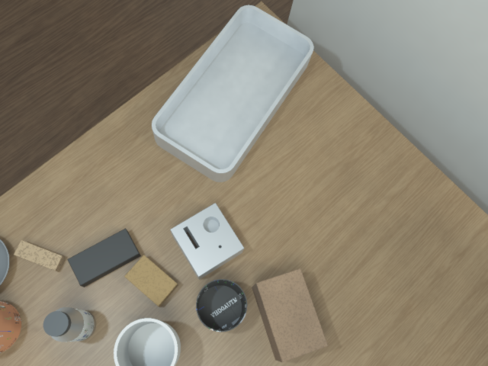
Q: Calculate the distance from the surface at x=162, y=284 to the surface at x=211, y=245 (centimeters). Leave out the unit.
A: 9.3
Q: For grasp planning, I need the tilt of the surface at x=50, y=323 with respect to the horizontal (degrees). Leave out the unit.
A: 0
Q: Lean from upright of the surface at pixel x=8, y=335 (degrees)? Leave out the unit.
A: 0
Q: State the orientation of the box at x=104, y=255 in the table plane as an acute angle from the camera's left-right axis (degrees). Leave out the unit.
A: 31
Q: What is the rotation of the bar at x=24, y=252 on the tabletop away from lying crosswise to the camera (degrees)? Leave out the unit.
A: 20
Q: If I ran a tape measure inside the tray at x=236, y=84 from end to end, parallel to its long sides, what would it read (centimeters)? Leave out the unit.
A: 28.5
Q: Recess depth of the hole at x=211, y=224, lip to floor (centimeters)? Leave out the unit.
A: 2.1
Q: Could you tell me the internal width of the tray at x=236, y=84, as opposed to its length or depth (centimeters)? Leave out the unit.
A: 13.9
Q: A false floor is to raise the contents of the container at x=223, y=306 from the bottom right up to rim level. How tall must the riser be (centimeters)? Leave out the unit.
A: 6.1
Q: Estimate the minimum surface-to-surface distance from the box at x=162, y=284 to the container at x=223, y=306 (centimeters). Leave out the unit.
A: 3.7
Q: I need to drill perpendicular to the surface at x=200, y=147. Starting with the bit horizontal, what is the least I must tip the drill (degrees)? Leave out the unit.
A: 90
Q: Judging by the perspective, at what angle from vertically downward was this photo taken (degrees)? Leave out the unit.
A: 18
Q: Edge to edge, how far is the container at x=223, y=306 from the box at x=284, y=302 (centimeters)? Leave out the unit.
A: 1.9
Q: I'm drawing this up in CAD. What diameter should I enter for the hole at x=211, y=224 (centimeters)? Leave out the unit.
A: 2.5
